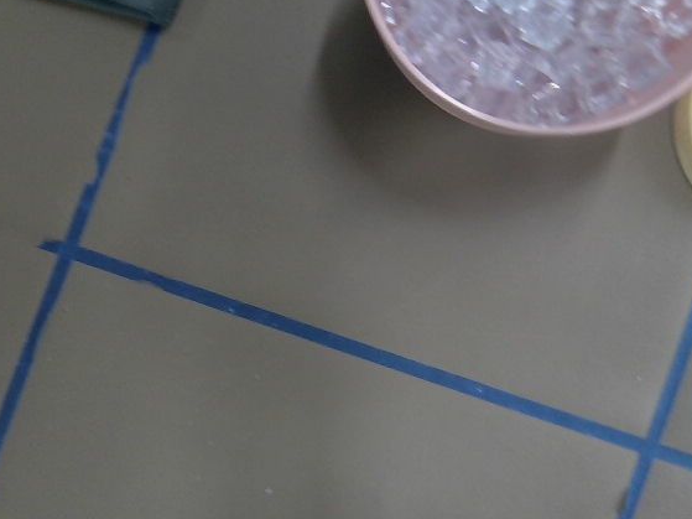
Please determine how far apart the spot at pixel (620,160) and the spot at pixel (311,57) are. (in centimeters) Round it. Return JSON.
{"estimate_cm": 21}

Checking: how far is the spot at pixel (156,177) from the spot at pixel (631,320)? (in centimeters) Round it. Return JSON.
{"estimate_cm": 32}

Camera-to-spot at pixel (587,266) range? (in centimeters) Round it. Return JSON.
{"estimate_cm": 37}

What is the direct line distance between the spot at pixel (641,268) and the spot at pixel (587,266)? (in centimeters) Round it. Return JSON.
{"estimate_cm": 4}

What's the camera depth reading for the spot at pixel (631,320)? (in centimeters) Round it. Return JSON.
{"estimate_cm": 37}

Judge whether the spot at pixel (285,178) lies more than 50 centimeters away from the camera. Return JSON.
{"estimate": false}

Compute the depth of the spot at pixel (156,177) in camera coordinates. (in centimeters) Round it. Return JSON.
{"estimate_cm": 38}

